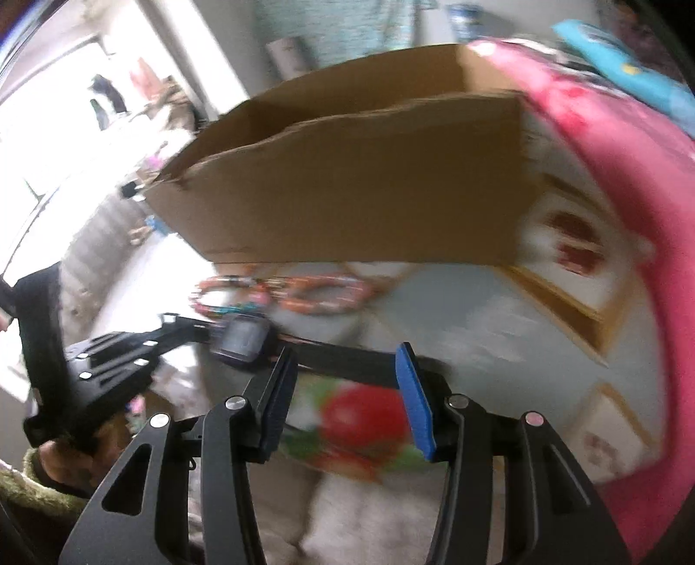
Roughly how far is the spot at (184, 425) from the spot at (402, 169) in the actual scene?

145 mm

Roughly how far is the spot at (147, 136) from the spot at (204, 148) in the actual scene?

2600 mm

Roughly how far is the spot at (159, 97) from the spot at (226, 242) in the actual scene?

2312 mm

